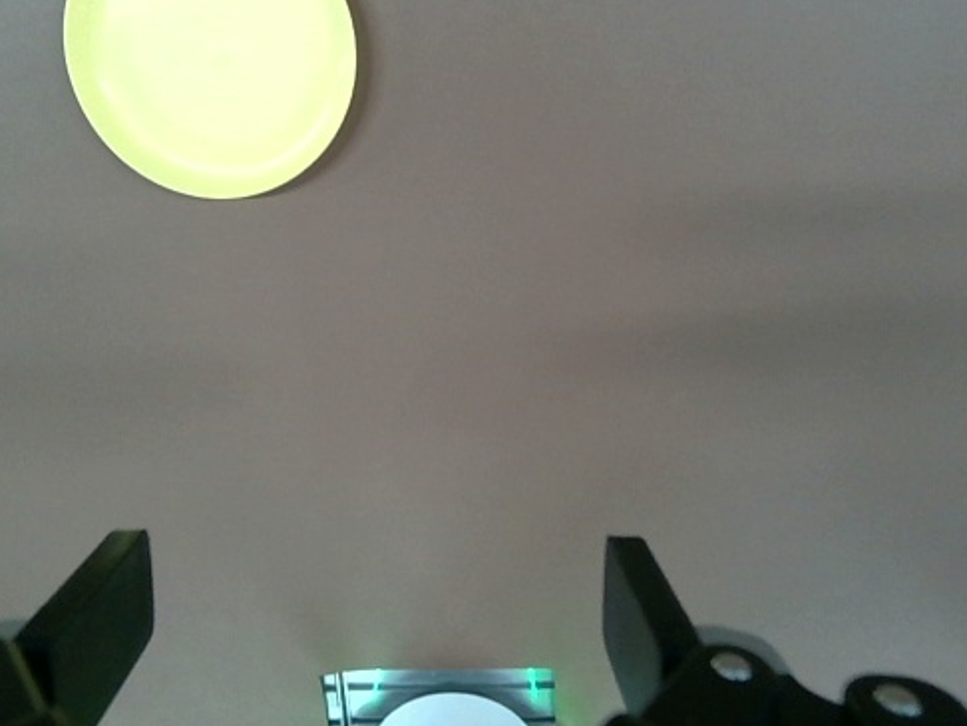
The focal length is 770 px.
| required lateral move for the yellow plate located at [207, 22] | left |
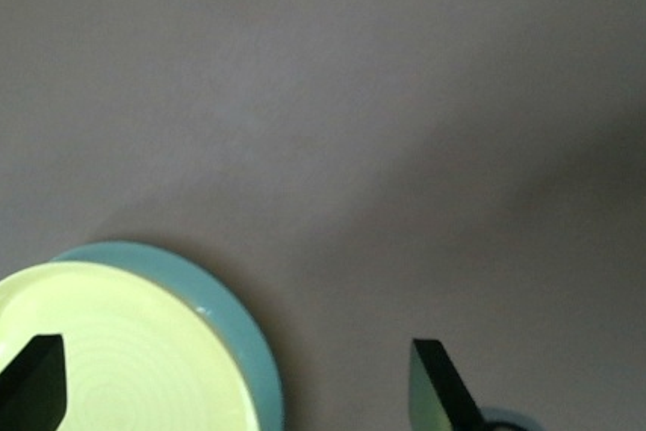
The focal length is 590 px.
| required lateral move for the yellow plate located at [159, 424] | left |
